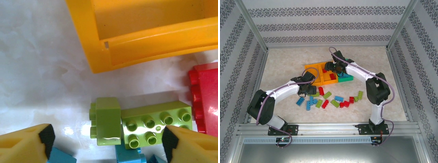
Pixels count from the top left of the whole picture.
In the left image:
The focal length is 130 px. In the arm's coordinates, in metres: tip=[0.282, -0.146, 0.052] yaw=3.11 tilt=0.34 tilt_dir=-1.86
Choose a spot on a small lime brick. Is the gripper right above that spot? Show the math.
Small lime brick: at (107, 120)
Spot straight below the gripper: (106, 124)
Error right in the picture ~ 0.000 m
Error up in the picture ~ 0.003 m
Picture right, in the arm's axes = (cos(yaw), sin(yaw)) = (cos(3.11), sin(3.11)) = (-1.000, 0.032)
Picture up, in the arm's axes = (-sin(yaw), cos(yaw)) = (-0.032, -1.000)
Move = error right * picture right + error up * picture up = 0.000 * (-1.000, 0.032) + 0.003 * (-0.032, -1.000) = (0.000, -0.003) m
New position = tip + move = (0.282, -0.146) + (0.000, -0.003) = (0.282, -0.149) m
Length of the move = sqrt(0.000**2 + (-0.003)**2) = 0.003 m
Lined up (within 0.02 m)? 0.003 < 0.02, so yes
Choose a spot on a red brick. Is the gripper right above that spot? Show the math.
Red brick: at (204, 98)
Spot straight below the gripper: (106, 124)
Error right in the picture ~ 0.080 m
Error up in the picture ~ 0.019 m
Picture right, in the arm's axes = (cos(yaw), sin(yaw)) = (cos(3.11), sin(3.11)) = (-1.000, 0.032)
Picture up, in the arm's axes = (-sin(yaw), cos(yaw)) = (-0.032, -1.000)
Move = error right * picture right + error up * picture up = 0.080 * (-1.000, 0.032) + 0.019 * (-0.032, -1.000) = (-0.081, -0.016) m
New position = tip + move = (0.282, -0.146) + (-0.081, -0.016) = (0.201, -0.162) m
Length of the move = sqrt((-0.081)**2 + (-0.016)**2) = 0.083 m
Lined up (within 0.02 m)? 0.083 >= 0.02, so no
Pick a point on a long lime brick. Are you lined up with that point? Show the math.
Long lime brick: at (156, 124)
Spot straight below the gripper: (106, 124)
Error right in the picture ~ 0.045 m
Error up in the picture ~ -0.007 m
Picture right, in the arm's axes = (cos(yaw), sin(yaw)) = (cos(3.11), sin(3.11)) = (-1.000, 0.032)
Picture up, in the arm's axes = (-sin(yaw), cos(yaw)) = (-0.032, -1.000)
Move = error right * picture right + error up * picture up = 0.045 * (-1.000, 0.032) + (-0.007) * (-0.032, -1.000) = (-0.045, 0.008) m
New position = tip + move = (0.282, -0.146) + (-0.045, 0.008) = (0.237, -0.138) m
Length of the move = sqrt((-0.045)**2 + 0.008**2) = 0.046 m
Lined up (within 0.02 m)? 0.046 >= 0.02, so no
